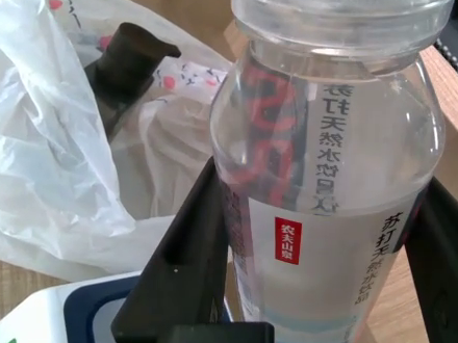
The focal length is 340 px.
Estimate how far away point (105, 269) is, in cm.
21.0
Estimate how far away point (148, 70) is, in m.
0.218
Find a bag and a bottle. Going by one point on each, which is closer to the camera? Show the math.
Bag: pixel (66, 200), depth ≈ 18.0 cm
Bottle: pixel (327, 121), depth ≈ 7.2 cm
Comparison: 7.2 < 18.0
Answer: bottle
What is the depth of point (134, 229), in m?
0.194
